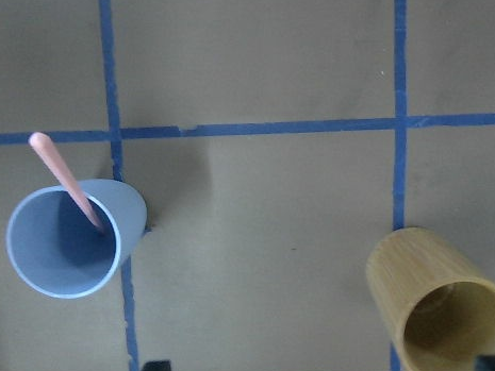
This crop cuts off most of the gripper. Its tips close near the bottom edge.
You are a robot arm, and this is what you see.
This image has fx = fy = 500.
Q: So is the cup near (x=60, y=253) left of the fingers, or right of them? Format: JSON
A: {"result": "left"}
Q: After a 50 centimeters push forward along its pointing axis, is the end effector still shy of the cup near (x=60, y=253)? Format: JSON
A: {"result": false}
